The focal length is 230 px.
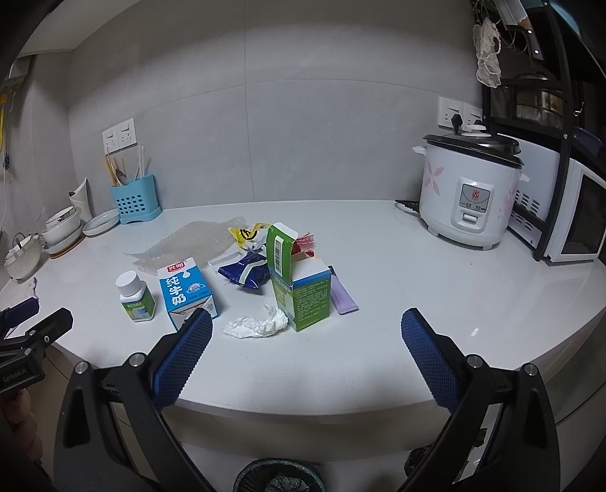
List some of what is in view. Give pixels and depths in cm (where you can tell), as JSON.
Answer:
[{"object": "rice cooker", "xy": [470, 193], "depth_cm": 34.2}, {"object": "microwave", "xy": [580, 227]}, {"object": "purple strip", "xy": [343, 297], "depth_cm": 31.2}, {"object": "tissue", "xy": [258, 324], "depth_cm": 26.0}]

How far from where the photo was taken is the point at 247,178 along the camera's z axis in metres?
0.608

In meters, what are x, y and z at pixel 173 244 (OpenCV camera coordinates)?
(-0.295, -0.004, 0.447)

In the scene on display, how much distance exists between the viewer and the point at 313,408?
183 mm

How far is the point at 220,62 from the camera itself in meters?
0.435

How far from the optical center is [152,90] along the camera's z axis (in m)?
0.450

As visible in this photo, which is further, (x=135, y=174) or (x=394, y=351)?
(x=135, y=174)

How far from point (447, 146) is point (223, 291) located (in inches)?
18.10

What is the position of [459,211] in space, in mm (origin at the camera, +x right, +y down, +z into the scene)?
(284, -67, 373)

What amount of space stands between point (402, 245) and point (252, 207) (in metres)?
0.394

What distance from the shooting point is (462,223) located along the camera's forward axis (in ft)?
1.237

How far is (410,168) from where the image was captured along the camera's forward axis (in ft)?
1.914

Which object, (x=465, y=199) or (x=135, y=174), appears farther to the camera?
(x=135, y=174)

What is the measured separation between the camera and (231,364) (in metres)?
0.224

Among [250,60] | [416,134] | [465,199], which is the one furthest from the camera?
[416,134]

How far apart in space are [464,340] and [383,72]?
1.979ft

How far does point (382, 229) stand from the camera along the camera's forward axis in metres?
0.486

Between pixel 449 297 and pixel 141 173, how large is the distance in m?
0.770
